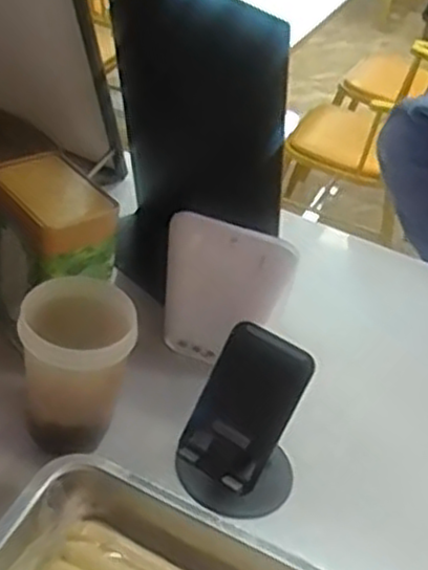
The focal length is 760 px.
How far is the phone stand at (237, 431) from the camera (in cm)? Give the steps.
Opposite edges: (293, 344), (214, 512)
Actual size ≈ 13.8 cm
Apparent size = √((293 − 214)² + (512 − 344)²) = 186 px
Depth = focal length × actual size / apparent size = 760 × 13.8 / 186 = 56.4 cm
